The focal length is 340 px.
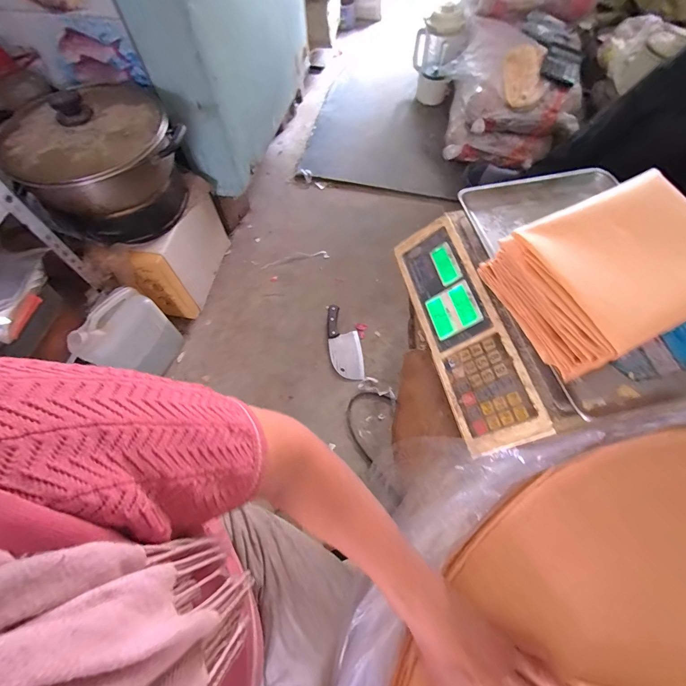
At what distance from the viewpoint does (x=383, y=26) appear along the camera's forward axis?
188.6 centimetres

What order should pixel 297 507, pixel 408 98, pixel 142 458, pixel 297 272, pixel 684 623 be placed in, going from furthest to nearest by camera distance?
pixel 408 98, pixel 297 272, pixel 684 623, pixel 297 507, pixel 142 458

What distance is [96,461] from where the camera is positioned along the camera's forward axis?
0.501 feet

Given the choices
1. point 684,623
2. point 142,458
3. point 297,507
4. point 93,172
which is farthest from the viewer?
point 93,172

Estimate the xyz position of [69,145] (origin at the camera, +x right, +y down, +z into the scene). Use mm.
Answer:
(-509, -368, 643)

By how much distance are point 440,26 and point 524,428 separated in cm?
156.0

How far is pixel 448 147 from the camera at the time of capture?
49.32 inches

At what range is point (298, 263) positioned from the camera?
117.7 cm

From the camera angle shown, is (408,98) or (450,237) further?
(408,98)

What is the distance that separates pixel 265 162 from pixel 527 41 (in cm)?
99.6

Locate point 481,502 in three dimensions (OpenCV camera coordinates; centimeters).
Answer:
(15.6, 18.0, 38.9)

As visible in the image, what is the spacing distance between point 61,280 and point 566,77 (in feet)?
5.227

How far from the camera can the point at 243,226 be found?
4.050 ft

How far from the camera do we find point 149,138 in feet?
2.225

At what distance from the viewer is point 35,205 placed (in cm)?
80.8

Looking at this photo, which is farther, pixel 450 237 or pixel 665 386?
pixel 450 237

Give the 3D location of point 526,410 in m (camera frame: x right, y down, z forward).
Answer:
(0.202, 0.074, 0.379)

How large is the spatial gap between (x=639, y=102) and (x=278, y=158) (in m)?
1.128

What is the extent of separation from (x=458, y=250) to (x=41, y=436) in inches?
18.57

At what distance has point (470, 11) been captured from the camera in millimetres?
1259

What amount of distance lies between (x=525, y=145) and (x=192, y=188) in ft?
3.671

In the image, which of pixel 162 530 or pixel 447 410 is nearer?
pixel 162 530

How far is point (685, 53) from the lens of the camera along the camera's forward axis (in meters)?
0.635
